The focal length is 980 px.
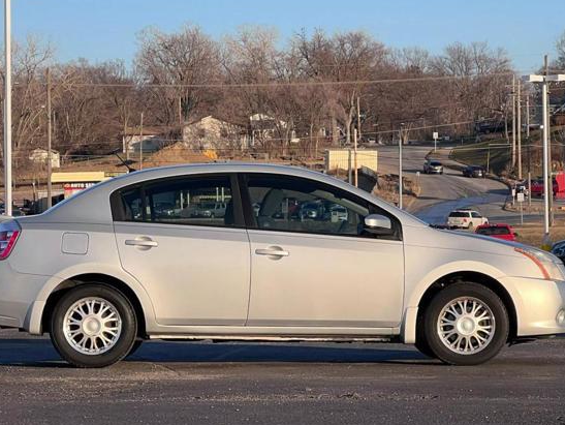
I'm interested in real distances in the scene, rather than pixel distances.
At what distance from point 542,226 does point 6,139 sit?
39.7m

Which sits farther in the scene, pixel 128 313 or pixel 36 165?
pixel 36 165

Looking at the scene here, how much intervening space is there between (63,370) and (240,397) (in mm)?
1934

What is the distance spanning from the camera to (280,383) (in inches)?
295

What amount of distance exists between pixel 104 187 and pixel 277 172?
1.47 meters

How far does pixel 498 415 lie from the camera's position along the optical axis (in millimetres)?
6367

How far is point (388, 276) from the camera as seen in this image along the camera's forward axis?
26.7 feet

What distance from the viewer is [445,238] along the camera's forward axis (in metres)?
8.29

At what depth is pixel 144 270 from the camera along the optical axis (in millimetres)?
8064

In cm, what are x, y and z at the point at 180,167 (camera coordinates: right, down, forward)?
(-88, -39, 840)

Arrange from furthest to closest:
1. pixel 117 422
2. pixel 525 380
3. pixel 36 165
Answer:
pixel 36 165 → pixel 525 380 → pixel 117 422

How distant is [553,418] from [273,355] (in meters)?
3.48

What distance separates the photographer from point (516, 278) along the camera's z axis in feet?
27.1

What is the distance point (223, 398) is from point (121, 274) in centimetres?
169

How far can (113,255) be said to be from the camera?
318 inches

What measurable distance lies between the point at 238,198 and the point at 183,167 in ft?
1.86

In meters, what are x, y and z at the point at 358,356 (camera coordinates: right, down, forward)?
(0.72, 1.35, 9.22)

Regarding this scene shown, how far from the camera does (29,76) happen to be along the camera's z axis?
69366 mm

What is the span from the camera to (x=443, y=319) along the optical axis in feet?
26.9

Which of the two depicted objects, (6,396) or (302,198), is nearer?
(6,396)

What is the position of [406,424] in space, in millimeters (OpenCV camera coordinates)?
(771, 1318, 6092)

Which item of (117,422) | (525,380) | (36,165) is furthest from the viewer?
(36,165)

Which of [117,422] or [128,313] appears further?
[128,313]
